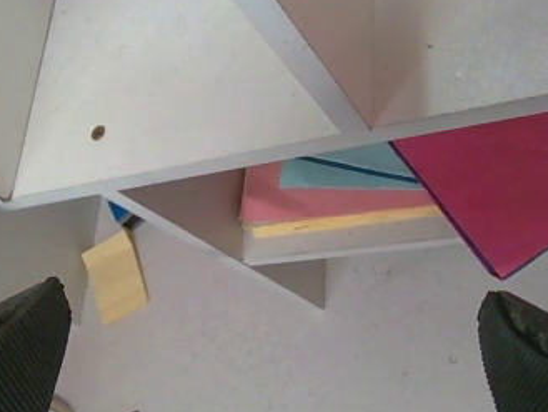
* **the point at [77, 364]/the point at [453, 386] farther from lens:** The point at [77, 364].
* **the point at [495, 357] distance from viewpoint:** 0.140 meters.
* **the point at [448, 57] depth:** 0.231 meters.
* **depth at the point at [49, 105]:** 0.331 meters.
